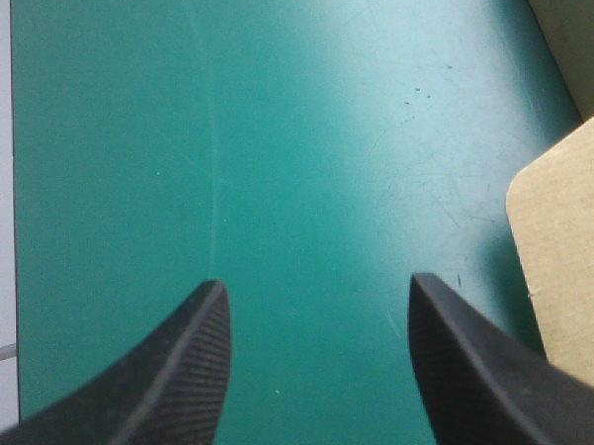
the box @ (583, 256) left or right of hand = right
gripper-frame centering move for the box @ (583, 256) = right by 131 mm, then down by 46 mm
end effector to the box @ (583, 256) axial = 109 mm
